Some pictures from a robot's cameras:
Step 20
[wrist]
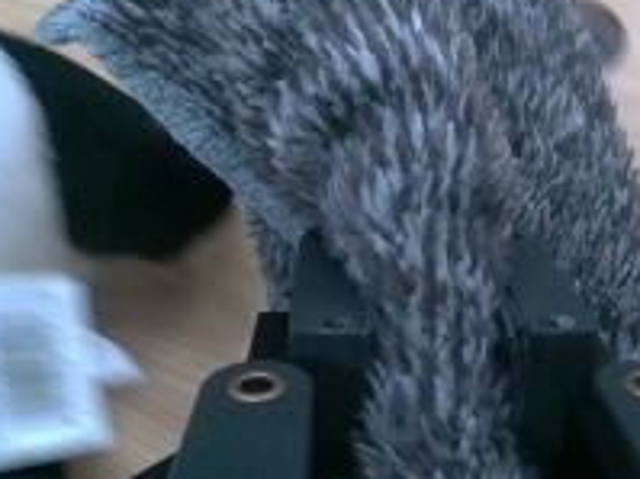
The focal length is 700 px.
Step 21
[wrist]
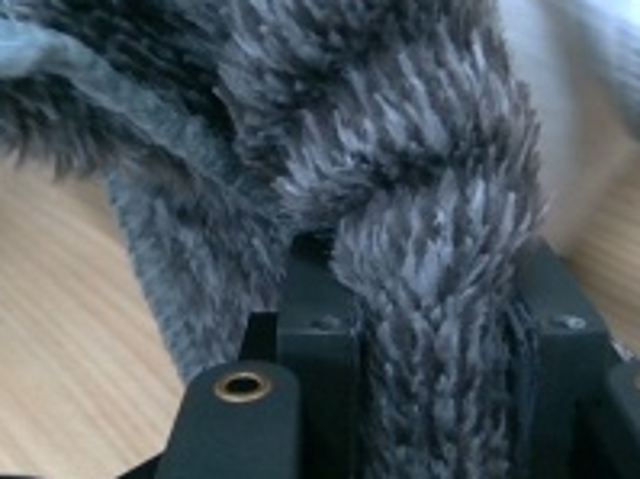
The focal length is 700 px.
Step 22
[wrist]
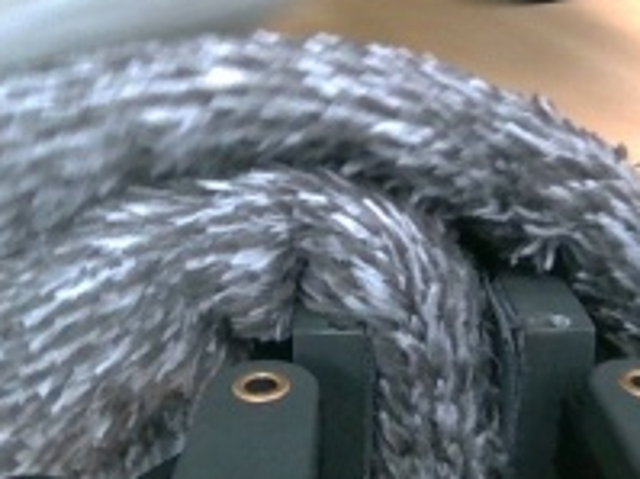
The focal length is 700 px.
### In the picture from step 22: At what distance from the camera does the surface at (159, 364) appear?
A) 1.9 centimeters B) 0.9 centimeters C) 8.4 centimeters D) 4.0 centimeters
C

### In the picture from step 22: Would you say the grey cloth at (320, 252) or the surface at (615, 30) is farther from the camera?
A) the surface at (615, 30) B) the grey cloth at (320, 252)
A

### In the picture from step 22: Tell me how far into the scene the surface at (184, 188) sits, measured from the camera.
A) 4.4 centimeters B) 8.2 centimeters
B

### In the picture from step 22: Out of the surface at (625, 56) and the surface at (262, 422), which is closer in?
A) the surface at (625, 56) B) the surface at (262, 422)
B

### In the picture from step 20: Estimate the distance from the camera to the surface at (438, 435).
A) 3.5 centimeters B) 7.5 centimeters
B

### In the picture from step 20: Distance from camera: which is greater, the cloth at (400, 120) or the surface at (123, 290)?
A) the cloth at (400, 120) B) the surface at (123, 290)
B

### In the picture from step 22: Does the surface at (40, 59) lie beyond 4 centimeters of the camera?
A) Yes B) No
A

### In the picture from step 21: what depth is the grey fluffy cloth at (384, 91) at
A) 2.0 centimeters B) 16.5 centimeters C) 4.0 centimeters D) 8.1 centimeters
D

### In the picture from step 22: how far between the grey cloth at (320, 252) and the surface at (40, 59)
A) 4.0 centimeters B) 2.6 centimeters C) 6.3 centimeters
A

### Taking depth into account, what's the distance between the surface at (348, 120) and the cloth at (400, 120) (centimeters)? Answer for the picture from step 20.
0.7 centimeters.

